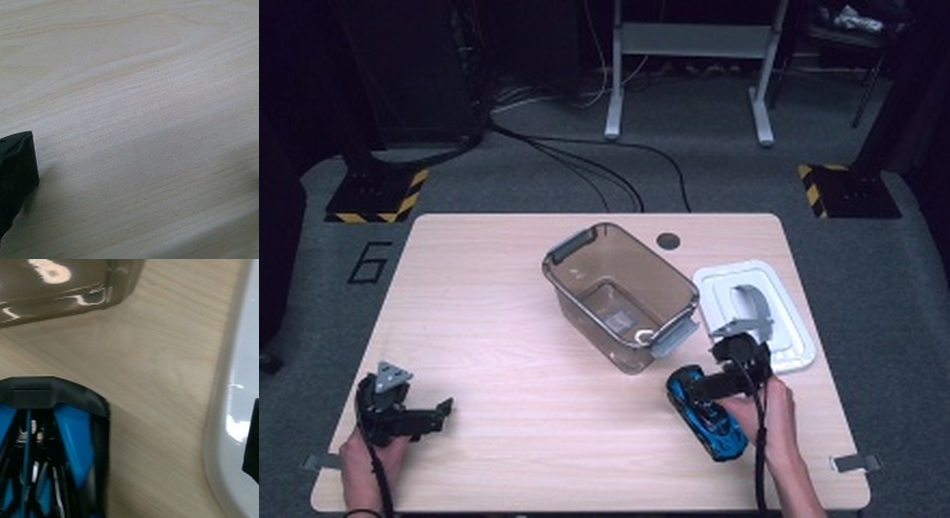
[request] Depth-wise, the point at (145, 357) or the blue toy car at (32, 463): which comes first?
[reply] The blue toy car at (32, 463) is in front.
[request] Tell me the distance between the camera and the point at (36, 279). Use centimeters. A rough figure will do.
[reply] About 15 cm from the camera.
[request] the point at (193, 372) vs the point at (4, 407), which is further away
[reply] The point at (193, 372) lies farther out.
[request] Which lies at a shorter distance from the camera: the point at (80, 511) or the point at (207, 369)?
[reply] The closer one is the point at (80, 511).
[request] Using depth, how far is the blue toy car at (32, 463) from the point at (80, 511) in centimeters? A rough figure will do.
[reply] Estimated: 3 cm.
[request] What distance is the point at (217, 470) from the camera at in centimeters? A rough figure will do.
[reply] The depth is 15 cm.
